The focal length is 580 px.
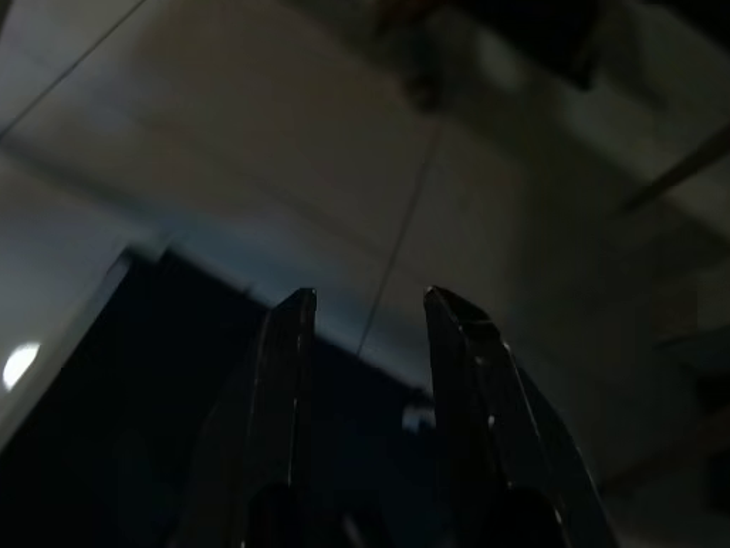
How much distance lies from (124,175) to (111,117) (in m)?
0.098

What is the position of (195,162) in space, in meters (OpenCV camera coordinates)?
(-0.252, -0.166, 0.842)

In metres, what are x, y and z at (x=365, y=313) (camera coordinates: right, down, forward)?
(0.001, 0.057, 0.862)

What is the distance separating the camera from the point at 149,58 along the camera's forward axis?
878 millimetres

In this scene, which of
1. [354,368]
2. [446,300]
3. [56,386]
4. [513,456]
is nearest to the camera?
[513,456]

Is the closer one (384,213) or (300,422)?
(300,422)

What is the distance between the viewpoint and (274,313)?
0.096 metres

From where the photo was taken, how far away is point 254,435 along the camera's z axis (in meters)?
0.071

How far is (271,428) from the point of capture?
7.2 cm

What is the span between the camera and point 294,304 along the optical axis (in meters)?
0.097

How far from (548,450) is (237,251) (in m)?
0.769

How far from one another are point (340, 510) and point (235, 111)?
23.98 inches

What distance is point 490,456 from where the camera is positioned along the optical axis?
2.87 inches

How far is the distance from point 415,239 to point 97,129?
51.3 cm

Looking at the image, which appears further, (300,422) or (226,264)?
(226,264)

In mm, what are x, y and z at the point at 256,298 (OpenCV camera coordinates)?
(-150, 34, 795)

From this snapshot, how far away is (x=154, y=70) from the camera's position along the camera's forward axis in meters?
0.873

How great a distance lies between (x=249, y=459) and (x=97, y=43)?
0.950m

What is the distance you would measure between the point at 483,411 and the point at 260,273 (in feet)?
2.477

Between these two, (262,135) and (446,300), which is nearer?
(446,300)

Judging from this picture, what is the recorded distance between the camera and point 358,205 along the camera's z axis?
94.0 centimetres

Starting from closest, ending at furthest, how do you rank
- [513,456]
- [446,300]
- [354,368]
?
[513,456]
[446,300]
[354,368]

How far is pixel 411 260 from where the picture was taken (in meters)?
0.937
